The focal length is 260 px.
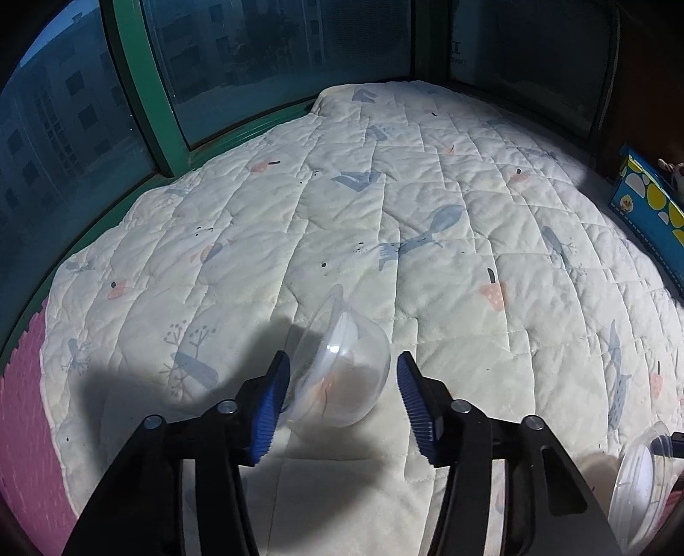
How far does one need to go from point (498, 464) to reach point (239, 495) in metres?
0.130

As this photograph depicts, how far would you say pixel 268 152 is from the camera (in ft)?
0.946

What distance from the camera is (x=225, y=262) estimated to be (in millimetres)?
191

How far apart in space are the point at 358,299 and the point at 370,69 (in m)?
0.543

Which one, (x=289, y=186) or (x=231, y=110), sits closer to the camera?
(x=289, y=186)

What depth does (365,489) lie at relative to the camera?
10.4 cm

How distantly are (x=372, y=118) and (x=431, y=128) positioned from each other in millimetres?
87

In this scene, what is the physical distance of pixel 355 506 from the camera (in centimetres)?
9.9

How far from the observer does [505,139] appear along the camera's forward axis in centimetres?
29.0

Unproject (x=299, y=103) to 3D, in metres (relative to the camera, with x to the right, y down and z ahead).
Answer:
(-0.075, -0.332, 0.378)

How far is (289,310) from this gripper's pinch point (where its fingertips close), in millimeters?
52

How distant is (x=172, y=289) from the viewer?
182 millimetres

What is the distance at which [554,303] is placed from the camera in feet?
0.483

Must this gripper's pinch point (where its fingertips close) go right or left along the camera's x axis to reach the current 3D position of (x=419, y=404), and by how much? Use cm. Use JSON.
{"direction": "right", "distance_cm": 2.8}

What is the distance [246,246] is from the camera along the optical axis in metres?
0.199

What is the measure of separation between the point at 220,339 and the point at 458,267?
0.168m

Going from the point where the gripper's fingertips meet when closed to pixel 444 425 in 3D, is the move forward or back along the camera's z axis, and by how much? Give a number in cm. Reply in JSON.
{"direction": "back", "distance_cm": 5.9}

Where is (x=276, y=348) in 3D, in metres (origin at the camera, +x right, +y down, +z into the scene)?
(-0.038, 0.034, 0.151)

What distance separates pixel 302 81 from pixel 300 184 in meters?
0.293

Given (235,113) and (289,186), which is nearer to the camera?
(289,186)

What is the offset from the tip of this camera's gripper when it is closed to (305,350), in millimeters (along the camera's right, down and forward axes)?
(-20, -1, 18)

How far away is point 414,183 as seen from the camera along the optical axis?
0.229 meters

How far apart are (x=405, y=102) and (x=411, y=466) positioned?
491 millimetres

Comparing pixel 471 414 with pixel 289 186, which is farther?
pixel 289 186

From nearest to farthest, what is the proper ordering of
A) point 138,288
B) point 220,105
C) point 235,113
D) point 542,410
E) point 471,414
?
point 471,414
point 542,410
point 138,288
point 220,105
point 235,113

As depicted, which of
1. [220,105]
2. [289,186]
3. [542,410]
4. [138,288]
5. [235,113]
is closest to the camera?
[542,410]

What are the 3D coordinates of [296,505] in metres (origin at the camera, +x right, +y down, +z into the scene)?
(-0.023, 0.110, 0.100)
